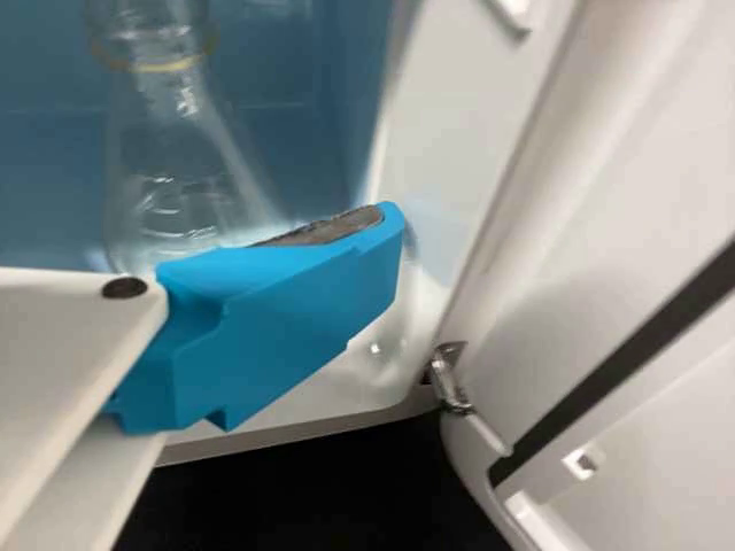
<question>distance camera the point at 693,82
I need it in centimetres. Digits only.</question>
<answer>9.1</answer>
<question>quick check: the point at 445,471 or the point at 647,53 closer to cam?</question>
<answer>point at 647,53</answer>
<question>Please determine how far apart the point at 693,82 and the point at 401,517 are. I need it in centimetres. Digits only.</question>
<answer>19.4</answer>
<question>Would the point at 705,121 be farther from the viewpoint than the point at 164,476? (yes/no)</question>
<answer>no</answer>
